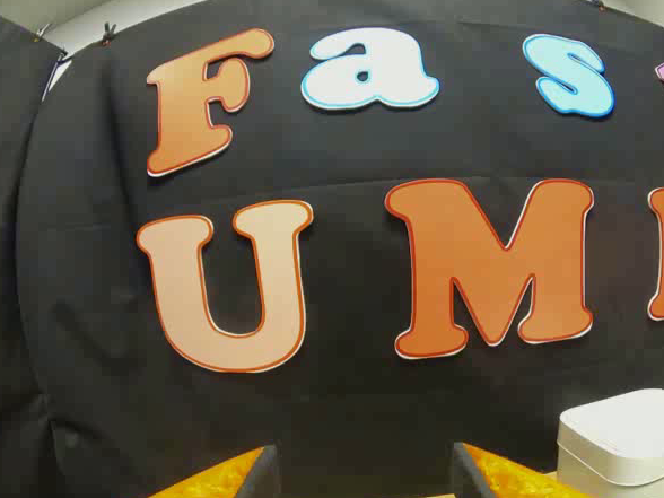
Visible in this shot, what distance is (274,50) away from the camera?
21.85 inches

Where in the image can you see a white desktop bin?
(640, 447)

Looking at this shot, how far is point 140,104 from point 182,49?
153 mm

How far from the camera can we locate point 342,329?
49.4cm

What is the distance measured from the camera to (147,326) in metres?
0.535

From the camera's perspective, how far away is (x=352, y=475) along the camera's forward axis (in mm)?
479

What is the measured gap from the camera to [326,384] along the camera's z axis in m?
0.491

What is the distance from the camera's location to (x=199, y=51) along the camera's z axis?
575 millimetres

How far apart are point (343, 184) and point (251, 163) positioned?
14.9cm

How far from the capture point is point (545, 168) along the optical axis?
485 millimetres

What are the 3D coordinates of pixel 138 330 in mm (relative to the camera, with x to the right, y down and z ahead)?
(-330, 143, 533)

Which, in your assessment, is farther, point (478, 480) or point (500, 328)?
point (500, 328)

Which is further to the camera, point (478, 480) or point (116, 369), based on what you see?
point (116, 369)

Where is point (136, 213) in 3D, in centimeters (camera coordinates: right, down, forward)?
(-33.5, -7.7, 55.5)

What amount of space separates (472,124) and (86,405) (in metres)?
0.847

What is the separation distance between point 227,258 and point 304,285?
126 mm

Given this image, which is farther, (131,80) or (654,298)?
(131,80)

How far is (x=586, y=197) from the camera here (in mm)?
473
